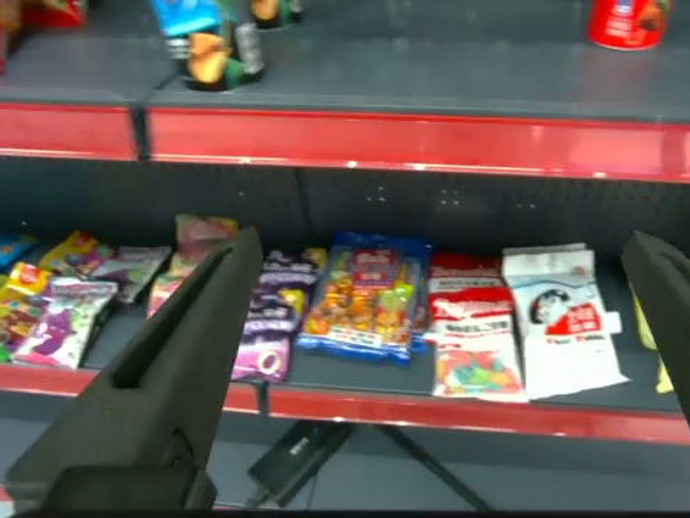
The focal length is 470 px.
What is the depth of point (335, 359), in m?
0.664
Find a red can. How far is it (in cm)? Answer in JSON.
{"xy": [636, 29], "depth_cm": 40.9}
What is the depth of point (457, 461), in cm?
95.8
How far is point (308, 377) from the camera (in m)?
0.647
